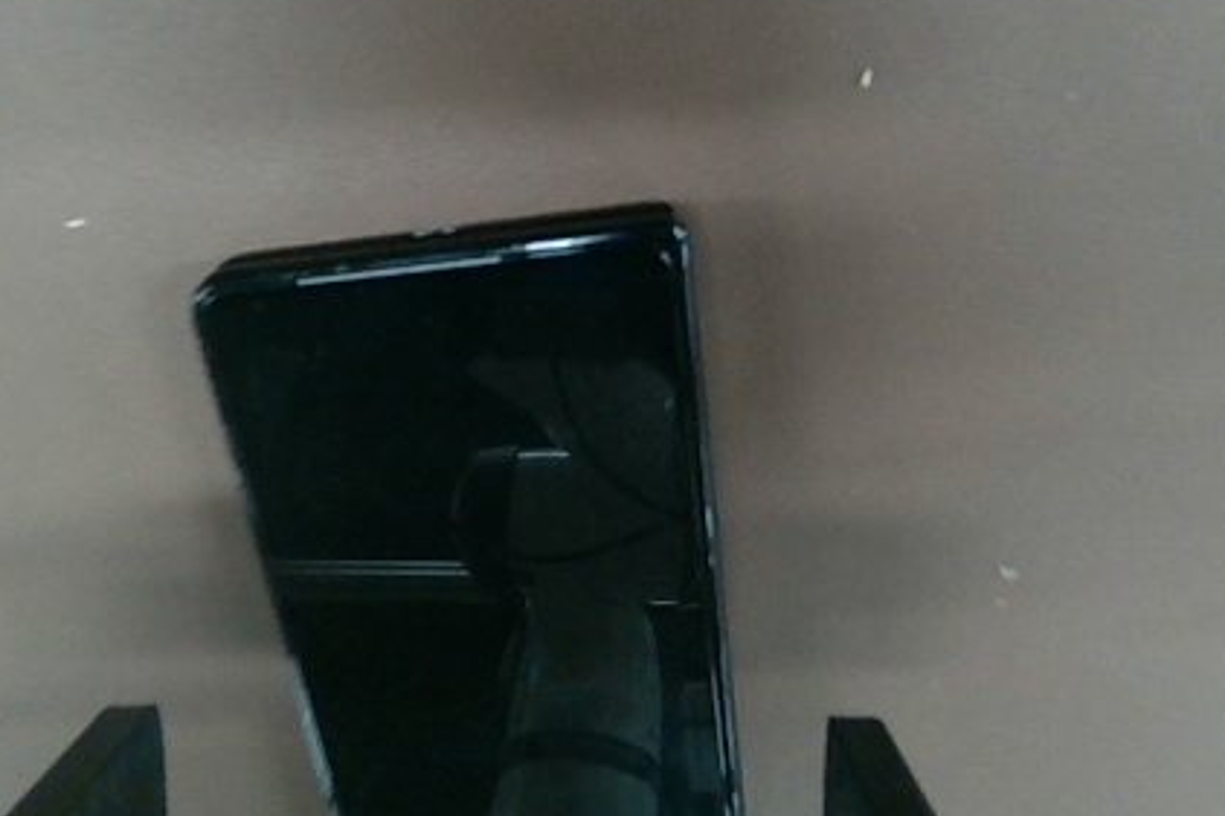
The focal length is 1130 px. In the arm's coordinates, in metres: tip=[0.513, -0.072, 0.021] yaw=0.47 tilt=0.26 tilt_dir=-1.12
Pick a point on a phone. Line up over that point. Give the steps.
Phone: pixel (486, 619)
Going straight down, the gripper lands at: (511, 659)
Offset right in the image ≈ -0.004 m
Offset up in the image ≈ 0.008 m
Image right, in the arm's axes = (cos(yaw), sin(yaw)) = (cos(0.47), sin(0.47)) = (0.892, 0.453)
Image up, in the arm's axes = (-sin(yaw), cos(yaw)) = (-0.453, 0.892)
Move = offset right × image right + offset up × image up = -0.004 × (0.892, 0.453) + 0.008 × (-0.453, 0.892) = (-0.007, 0.005) m
New position = tip + move = (0.513, -0.072) + (-0.007, 0.005) = (0.506, -0.067) m
Distance to move = √((-0.007)² + 0.005²) = 0.009 m
Lined up before the move (within 0.02 m)? 0.009 < 0.02, so yes
